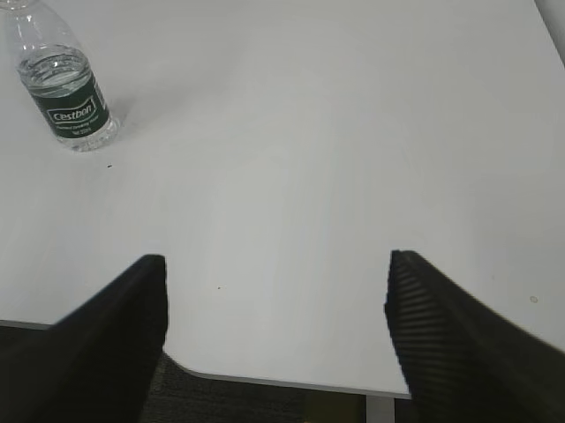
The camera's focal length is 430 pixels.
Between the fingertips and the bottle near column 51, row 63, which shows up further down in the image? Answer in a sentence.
In the image, the fingertips appear further down.
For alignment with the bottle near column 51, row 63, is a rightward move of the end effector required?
no
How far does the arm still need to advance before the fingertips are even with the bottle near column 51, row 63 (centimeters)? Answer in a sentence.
Only counting the approach direction, the bottle near column 51, row 63 is forward of the fingertip plane by 29.6 cm.
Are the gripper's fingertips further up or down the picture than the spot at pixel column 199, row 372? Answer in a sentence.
In the picture, the gripper's fingertips appear further up.
